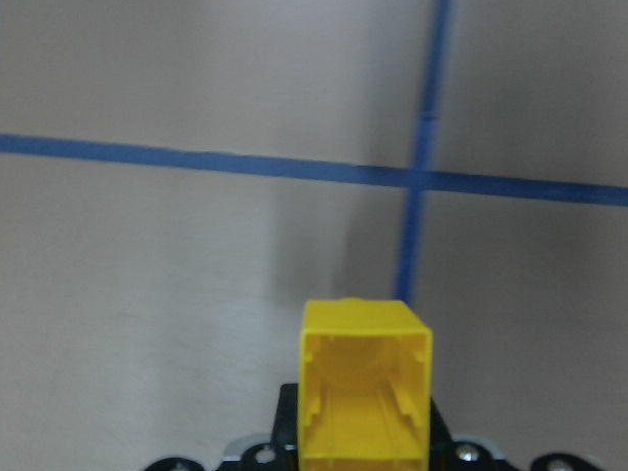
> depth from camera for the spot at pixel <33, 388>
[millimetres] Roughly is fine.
262 mm
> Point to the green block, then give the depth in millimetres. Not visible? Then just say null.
null
